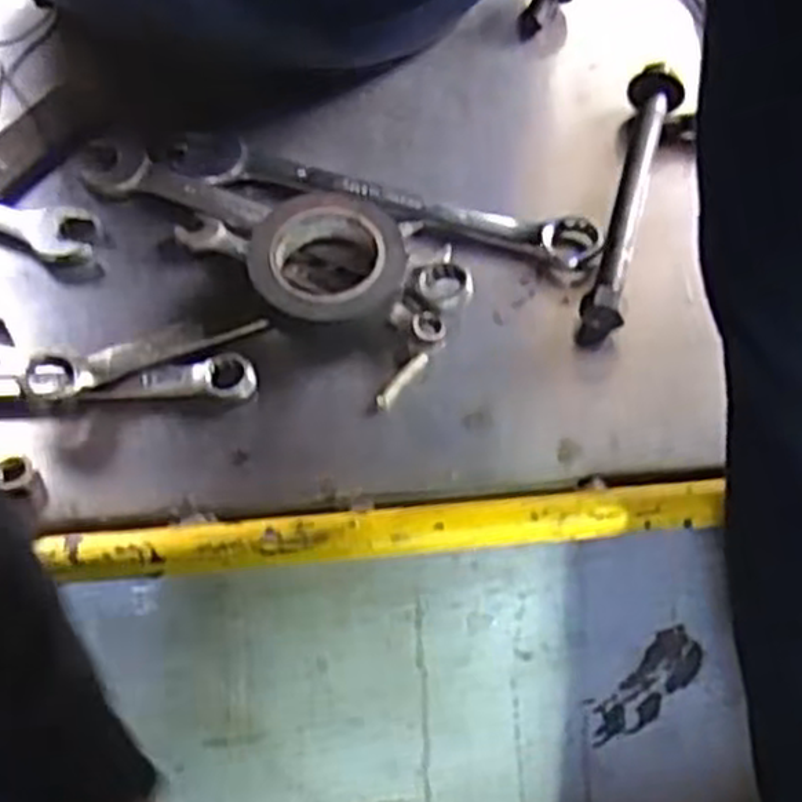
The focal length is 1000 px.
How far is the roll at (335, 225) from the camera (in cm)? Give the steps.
Edges: (246, 257), (407, 257)
True size across the line of sight ≈ 6.1 cm
Size in the image = 407 - 246 = 161 px
Distance = focal length × true size / size in the image = 1000 × 6.1 / 161 = 37.9 cm
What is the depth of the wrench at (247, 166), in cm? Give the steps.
Edges: (153, 146), (601, 251)
True size across the line of sight ≈ 19.3 cm
Size in the image = √((601 - 153)² + (251 - 146)²) = 460 px
Distance = focal length × true size / size in the image = 1000 × 19.3 / 460 = 42.0 cm
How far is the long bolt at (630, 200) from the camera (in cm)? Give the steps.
Edges: (664, 64), (586, 348)
True size across the line of sight ≈ 12.3 cm
Size in the image = √((664 - 586)² + (348 - 64)²) = 295 px
Distance = focal length × true size / size in the image = 1000 × 12.3 / 295 = 41.7 cm
